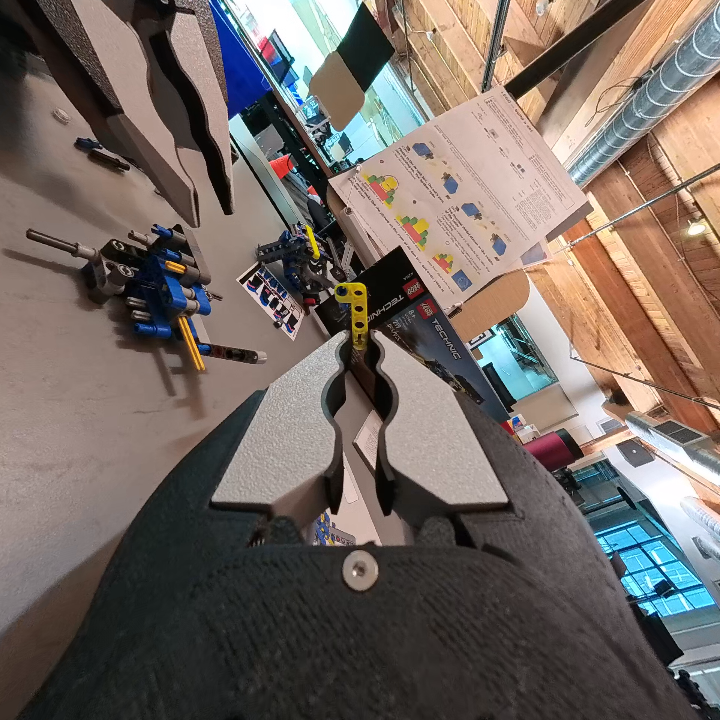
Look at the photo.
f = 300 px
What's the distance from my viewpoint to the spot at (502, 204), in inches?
20.7 in
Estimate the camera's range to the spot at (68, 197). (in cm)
17.0 cm
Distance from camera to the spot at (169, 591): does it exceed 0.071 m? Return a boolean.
false
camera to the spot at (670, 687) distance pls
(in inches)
1.6 in
